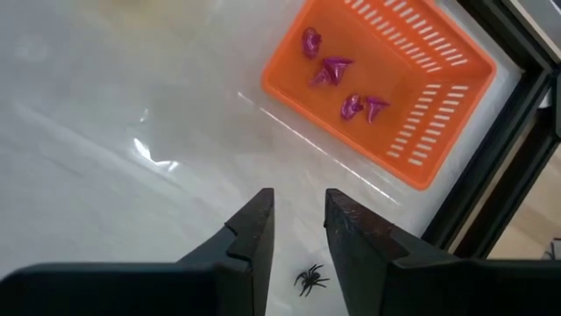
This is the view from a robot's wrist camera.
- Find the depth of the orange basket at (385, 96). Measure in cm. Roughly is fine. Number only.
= 26
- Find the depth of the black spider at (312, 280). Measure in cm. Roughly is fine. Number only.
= 27
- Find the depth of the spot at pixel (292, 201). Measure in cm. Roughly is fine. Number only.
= 25
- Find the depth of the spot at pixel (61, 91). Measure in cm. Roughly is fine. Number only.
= 20
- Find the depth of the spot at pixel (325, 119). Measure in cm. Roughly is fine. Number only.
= 25
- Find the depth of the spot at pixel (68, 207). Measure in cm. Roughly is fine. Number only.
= 21
